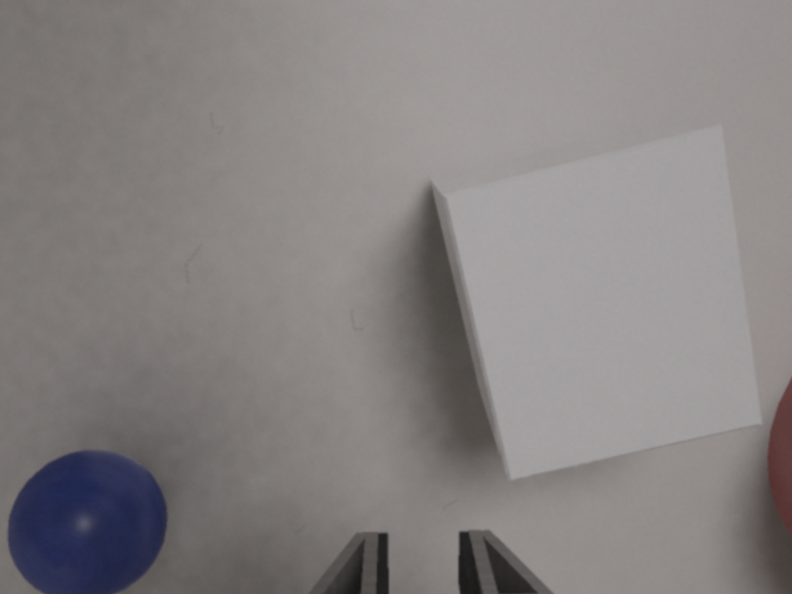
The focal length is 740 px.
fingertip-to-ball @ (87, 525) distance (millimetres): 100
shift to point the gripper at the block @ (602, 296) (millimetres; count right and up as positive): [37, 45]
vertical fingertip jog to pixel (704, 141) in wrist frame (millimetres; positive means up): 76
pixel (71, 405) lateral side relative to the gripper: left
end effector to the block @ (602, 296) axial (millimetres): 24
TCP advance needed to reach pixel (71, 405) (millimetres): 88
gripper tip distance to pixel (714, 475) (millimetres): 129
